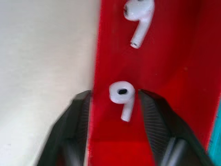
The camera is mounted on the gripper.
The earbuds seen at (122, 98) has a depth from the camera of 9.6 cm.
